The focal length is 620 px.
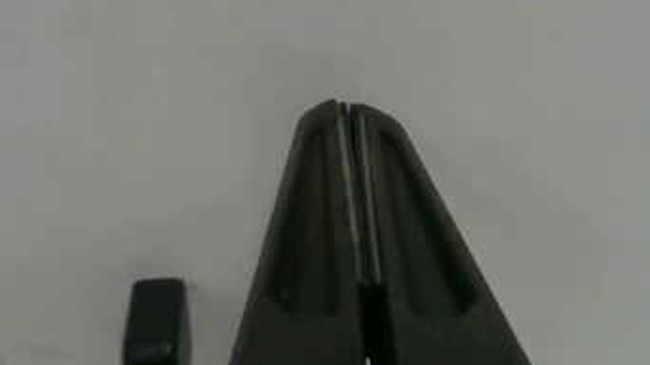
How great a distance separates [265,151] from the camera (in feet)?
0.46

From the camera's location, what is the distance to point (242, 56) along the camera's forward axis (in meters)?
0.13

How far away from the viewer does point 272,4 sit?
4.96 inches

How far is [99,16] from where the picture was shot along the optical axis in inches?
5.01

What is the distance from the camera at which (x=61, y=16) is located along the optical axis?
0.13 m

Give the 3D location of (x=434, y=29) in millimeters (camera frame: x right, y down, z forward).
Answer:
(24, -33, 135)

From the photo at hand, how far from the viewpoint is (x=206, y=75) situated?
133mm

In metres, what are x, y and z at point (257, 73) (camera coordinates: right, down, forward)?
(-0.015, -0.023, 0.131)

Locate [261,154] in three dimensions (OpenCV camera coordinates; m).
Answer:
(-0.015, -0.006, 0.142)

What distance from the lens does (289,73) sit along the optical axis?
5.14 inches

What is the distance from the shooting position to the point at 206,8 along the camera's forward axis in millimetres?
125

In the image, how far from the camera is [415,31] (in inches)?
5.28
